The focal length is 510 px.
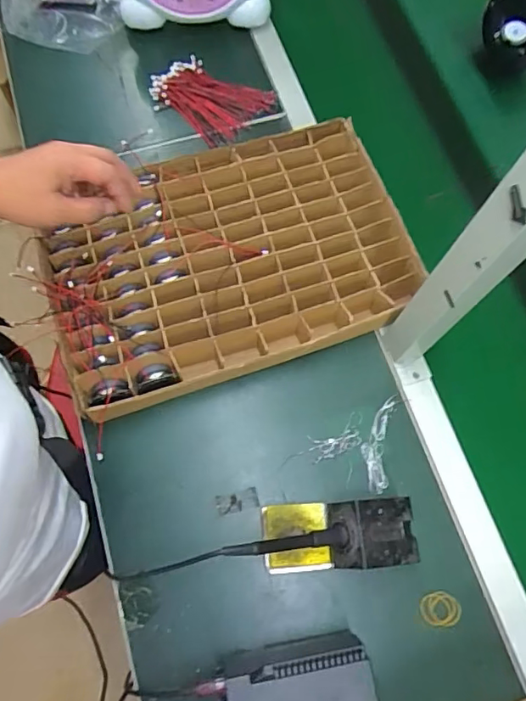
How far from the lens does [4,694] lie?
988mm

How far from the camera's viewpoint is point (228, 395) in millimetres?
657

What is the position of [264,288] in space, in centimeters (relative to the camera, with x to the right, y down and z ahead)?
(0.2, -7.7, 63.7)

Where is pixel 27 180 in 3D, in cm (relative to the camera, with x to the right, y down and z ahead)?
(-20.1, -14.5, 43.4)

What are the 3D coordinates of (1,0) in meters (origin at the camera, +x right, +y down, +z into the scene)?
(-0.400, -0.536, 0.780)

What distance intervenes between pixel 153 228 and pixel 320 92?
1002 mm

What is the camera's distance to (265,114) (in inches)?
30.51

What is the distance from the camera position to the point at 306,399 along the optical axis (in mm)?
646

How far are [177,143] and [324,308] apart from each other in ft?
1.116

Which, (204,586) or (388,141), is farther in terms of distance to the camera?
(388,141)

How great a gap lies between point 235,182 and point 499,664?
0.658 metres

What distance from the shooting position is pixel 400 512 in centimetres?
54.6

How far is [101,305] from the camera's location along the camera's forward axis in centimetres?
60.7

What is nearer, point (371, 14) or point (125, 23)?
point (125, 23)

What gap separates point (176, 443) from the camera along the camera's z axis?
62.9cm

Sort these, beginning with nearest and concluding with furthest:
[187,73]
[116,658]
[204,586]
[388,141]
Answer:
[204,586], [187,73], [116,658], [388,141]

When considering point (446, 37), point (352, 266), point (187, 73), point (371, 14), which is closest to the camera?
point (352, 266)

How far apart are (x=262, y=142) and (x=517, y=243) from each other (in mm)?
420

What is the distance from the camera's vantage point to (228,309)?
62.6cm

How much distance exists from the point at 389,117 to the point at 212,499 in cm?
126.9

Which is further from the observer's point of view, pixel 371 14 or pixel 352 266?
pixel 371 14

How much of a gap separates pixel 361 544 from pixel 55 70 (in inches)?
32.87

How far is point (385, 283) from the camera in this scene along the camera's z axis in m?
0.641
